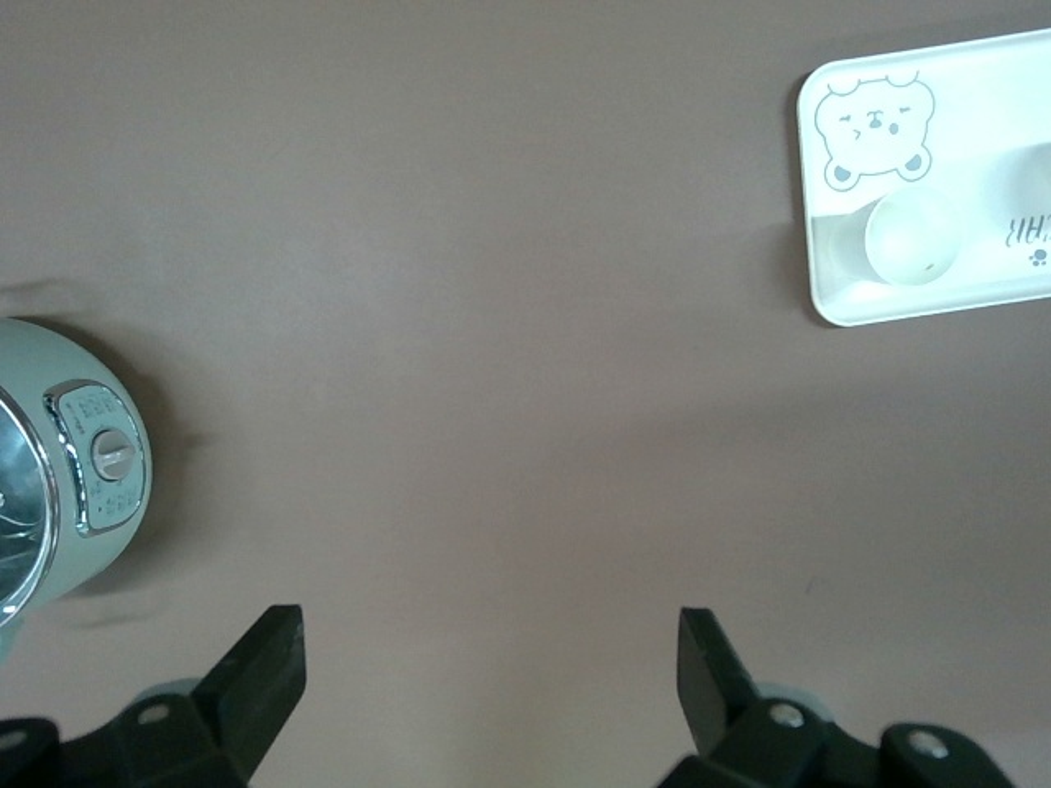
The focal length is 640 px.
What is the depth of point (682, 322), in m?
0.568
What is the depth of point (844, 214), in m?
0.554
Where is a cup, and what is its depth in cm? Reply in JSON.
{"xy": [912, 240], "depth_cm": 54.1}
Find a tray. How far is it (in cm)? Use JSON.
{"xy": [844, 296], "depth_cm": 56.2}
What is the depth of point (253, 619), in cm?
61.0
